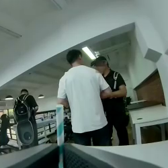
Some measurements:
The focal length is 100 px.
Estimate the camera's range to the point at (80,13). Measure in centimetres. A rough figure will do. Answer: Seen from the camera, the point at (80,13) lies at a depth of 192 centimetres.
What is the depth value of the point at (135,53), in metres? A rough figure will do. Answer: The point at (135,53) lies at roughly 3.29 metres from the camera.
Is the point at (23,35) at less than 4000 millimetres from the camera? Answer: yes
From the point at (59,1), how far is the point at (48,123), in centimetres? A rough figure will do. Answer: The segment joining the point at (59,1) and the point at (48,123) has a length of 312 centimetres.
